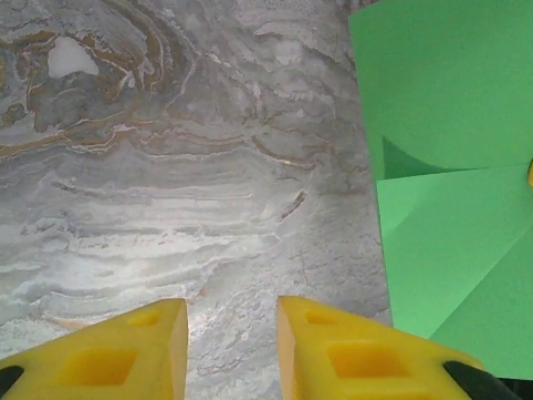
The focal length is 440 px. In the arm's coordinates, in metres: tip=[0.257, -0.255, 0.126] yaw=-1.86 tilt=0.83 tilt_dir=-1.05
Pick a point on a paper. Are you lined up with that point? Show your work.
Paper: pixel (462, 64)
Where the gripper would land if lowered straight down: (70, 265)
Error right in the picture ≈ 0.169 m
Error up in the picture ≈ 0.096 m
Picture right, in the arm's axes = (cos(yaw), sin(yaw)) = (cos(-1.86), sin(-1.86)) = (-0.285, -0.958)
Picture up, in the arm's axes = (-sin(yaw), cos(yaw)) = (0.958, -0.285)
Move = error right * picture right + error up * picture up = 0.169 * (-0.285, -0.958) + 0.096 * (0.958, -0.285) = (0.044, -0.189) m
Target = tip + move = (0.257, -0.255) + (0.044, -0.189) = (0.301, -0.444) m
Length of the move = sqrt(0.044^2 + (-0.189)^2) = 0.194 m
Lined up (within 0.02 m)? 0.194 >= 0.02, so no
